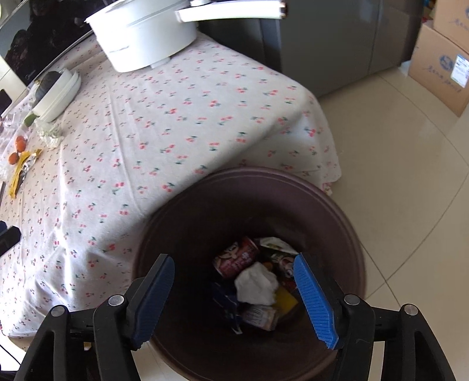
The red can seen at x=236, y=257 lies at roughly 39.4 cm from the camera.
The distance separating the brown bin seen at x=232, y=204 and the red can seen at x=236, y=257 is roughly 14.3 cm.
At full length, the red can seen at x=236, y=257 measures close to 9.1 cm.
